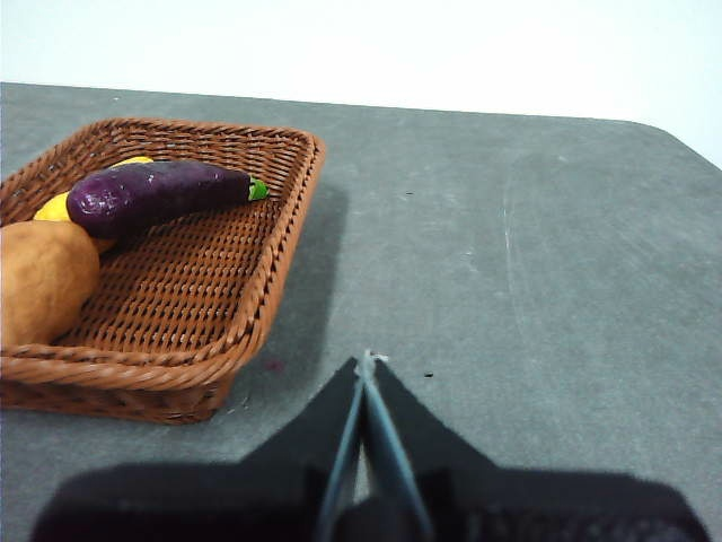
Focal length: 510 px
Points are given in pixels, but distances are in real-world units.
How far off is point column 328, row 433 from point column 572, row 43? 688 millimetres or so.
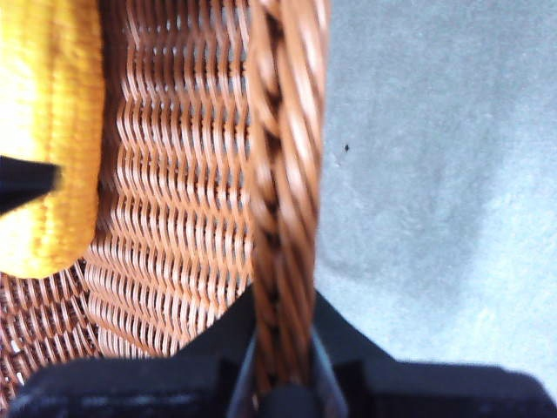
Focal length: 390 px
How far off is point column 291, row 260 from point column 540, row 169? 185 millimetres or so.
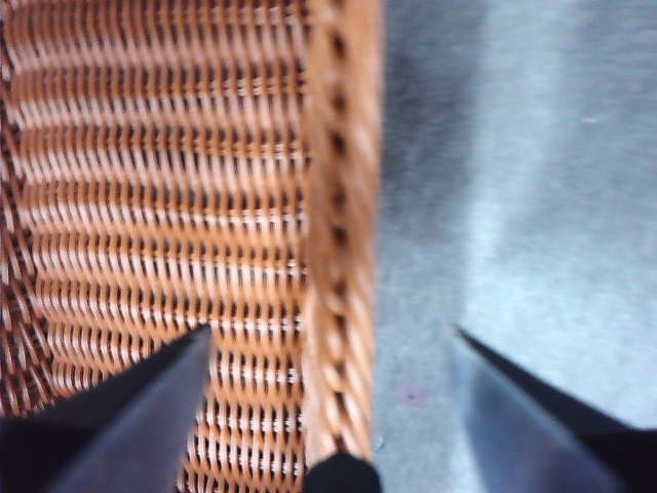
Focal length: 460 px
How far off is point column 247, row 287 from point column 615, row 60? 137 millimetres or so.
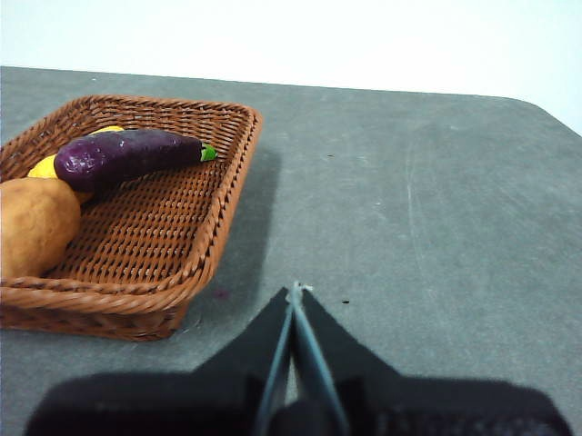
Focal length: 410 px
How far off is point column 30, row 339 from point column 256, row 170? 252 millimetres or so.
